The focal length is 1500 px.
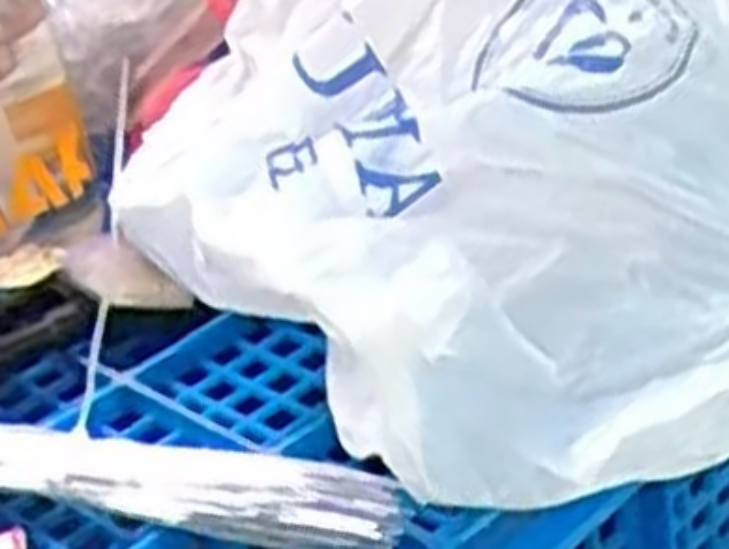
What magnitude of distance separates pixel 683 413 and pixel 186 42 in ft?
0.967

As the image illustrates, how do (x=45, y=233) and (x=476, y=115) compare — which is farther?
(x=45, y=233)

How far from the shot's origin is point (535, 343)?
500 mm

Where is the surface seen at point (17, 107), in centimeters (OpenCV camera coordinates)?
(-15.7, -7.6, 68.9)

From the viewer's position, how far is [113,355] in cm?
59.3

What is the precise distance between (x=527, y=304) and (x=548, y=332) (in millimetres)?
12

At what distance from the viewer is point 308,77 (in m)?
0.534

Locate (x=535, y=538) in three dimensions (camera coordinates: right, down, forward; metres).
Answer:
(0.053, 0.082, 0.465)

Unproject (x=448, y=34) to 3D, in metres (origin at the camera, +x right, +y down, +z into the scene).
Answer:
(0.030, -0.085, 0.525)

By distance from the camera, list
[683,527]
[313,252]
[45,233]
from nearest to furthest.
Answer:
[313,252], [683,527], [45,233]

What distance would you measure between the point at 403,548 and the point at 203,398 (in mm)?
140

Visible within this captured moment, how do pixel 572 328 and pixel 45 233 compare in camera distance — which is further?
pixel 45 233

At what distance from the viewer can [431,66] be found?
52.8cm

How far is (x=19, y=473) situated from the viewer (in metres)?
0.518

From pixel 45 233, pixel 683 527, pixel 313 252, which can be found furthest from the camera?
pixel 45 233

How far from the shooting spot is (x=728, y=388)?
1.559 feet

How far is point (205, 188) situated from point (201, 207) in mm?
19

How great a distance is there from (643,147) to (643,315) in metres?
0.057

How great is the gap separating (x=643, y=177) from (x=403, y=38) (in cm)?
10.0

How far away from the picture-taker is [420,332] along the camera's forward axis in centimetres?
46.0

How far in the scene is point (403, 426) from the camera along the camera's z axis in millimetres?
448

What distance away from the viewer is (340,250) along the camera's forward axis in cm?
47.3

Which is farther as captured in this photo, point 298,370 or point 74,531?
point 298,370
